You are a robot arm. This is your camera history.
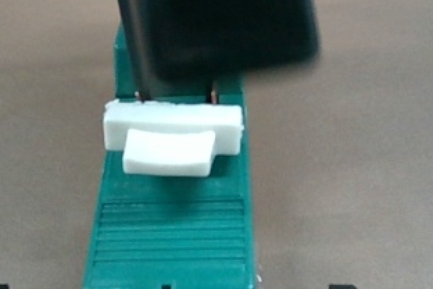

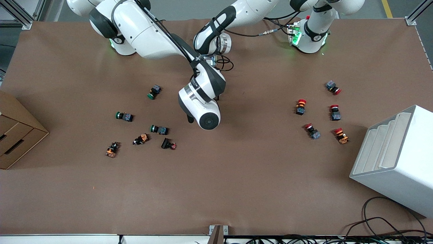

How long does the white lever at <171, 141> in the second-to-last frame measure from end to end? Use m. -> The span of the white lever at <171, 141> in the second-to-last frame along its longest direction is 0.037 meters.
